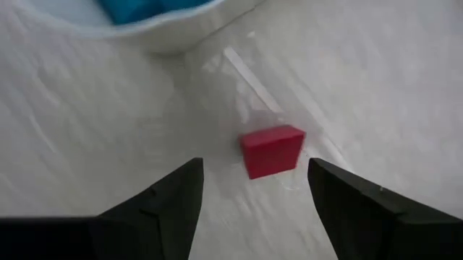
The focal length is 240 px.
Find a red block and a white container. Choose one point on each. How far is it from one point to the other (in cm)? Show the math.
Red block: pixel (270, 145), depth ≈ 12.9 cm
White container: pixel (66, 13), depth ≈ 13.0 cm
Offset across the image ≈ 13.5 cm
Depth offset = 13.0 − 12.9 = 0.1 cm
Distance = √(offset across the image² + depth offset²) = √(13.5² + 0.1²) = 13.5 cm
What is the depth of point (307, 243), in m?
0.163
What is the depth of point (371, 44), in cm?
14.8
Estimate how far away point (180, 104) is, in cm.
14.2
